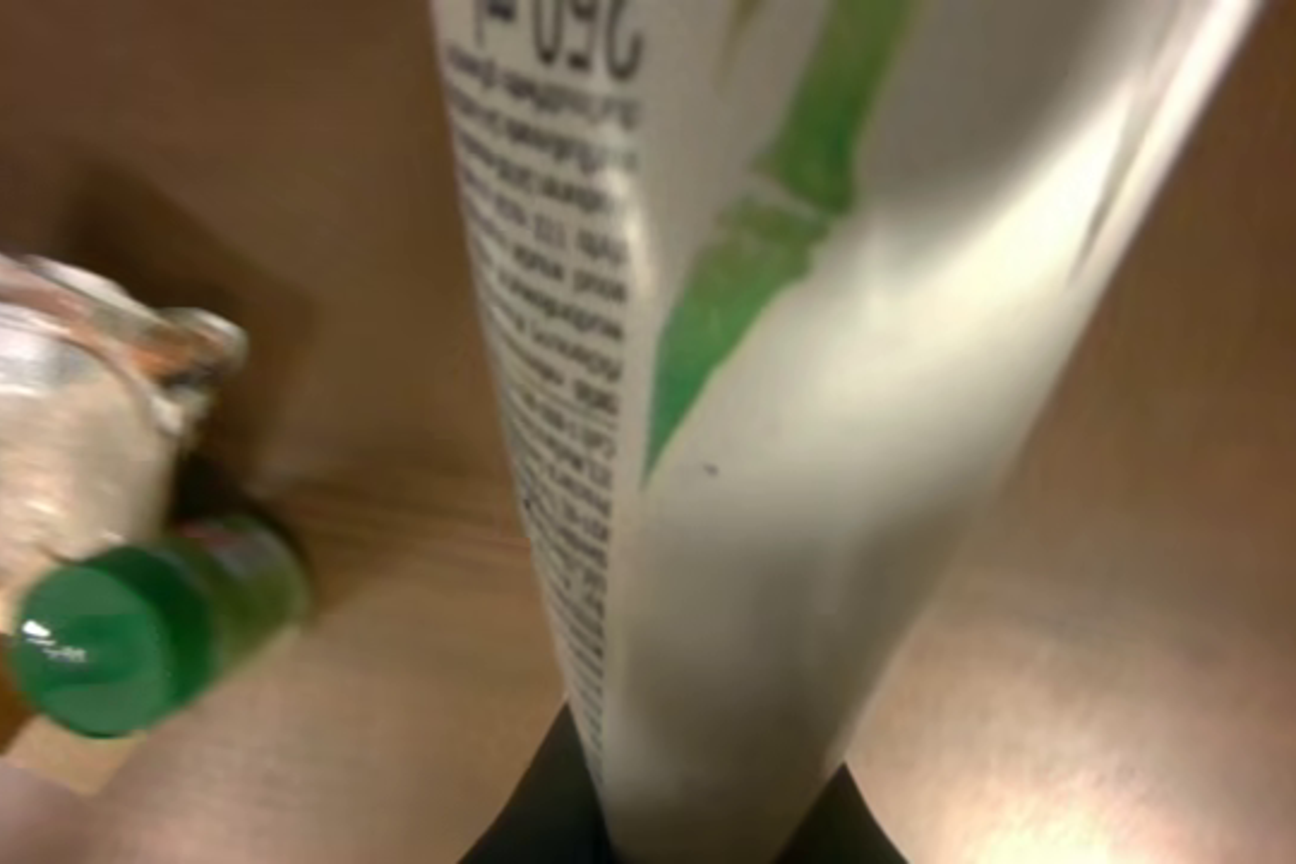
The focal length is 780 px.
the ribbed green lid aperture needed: 70 mm
